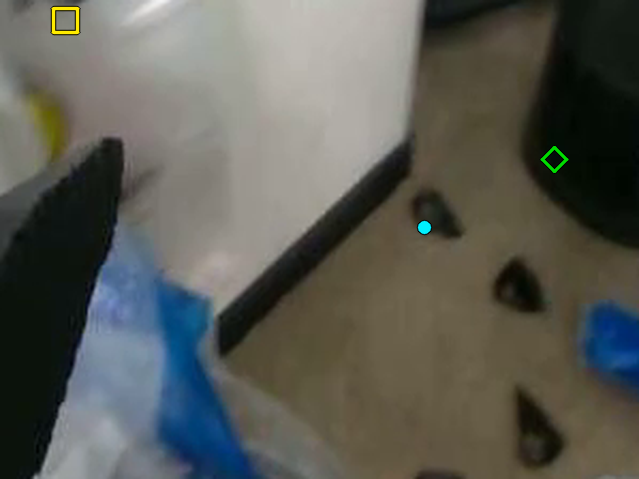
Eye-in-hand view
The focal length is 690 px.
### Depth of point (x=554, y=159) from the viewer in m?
0.900

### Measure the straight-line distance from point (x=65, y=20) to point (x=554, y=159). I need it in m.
0.678

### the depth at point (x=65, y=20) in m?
0.397

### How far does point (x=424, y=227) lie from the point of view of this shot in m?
0.894

